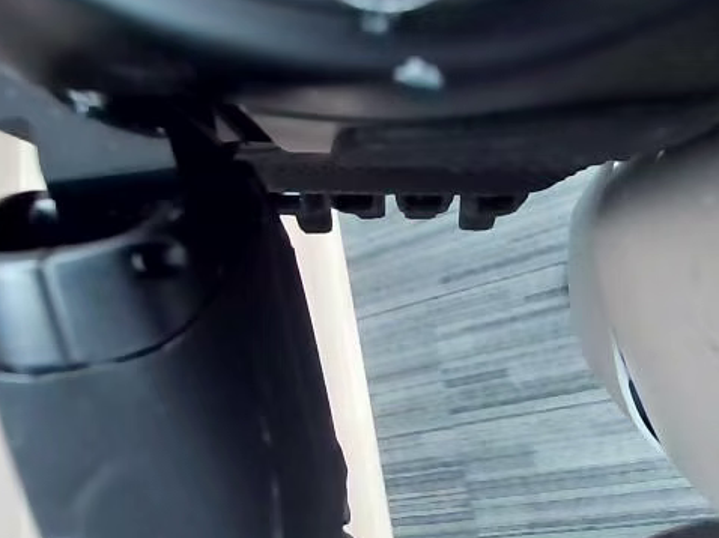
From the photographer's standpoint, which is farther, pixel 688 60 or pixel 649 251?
pixel 649 251

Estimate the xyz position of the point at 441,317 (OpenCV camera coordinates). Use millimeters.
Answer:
(123, 75, 679)

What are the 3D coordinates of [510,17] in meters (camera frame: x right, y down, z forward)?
(0.013, -0.022, 0.042)

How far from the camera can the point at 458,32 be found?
0.04 meters

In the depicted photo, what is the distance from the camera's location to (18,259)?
3.9 cm

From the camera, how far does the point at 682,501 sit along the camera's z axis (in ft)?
1.68

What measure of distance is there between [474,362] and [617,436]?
0.630ft

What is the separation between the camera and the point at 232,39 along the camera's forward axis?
4.1 centimetres

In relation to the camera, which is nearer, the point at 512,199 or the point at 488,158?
the point at 488,158

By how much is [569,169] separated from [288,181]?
4.5 cm

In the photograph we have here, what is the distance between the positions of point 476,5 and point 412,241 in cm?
68.8

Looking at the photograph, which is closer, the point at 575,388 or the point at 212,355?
the point at 212,355

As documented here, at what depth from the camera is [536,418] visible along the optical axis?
59.5 cm

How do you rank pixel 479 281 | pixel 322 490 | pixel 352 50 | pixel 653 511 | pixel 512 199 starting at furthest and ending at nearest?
pixel 479 281
pixel 653 511
pixel 512 199
pixel 322 490
pixel 352 50

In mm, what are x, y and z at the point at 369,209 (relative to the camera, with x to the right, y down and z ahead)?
(2, -13, 107)

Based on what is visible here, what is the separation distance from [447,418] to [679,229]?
62.8 centimetres

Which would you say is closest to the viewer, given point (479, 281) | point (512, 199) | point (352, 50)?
point (352, 50)

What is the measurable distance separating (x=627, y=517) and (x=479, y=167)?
632mm

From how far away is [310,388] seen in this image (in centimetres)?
6.5

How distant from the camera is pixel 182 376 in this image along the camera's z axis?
43 mm

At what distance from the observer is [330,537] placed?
0.218 feet

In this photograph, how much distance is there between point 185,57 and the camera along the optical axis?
0.138 ft
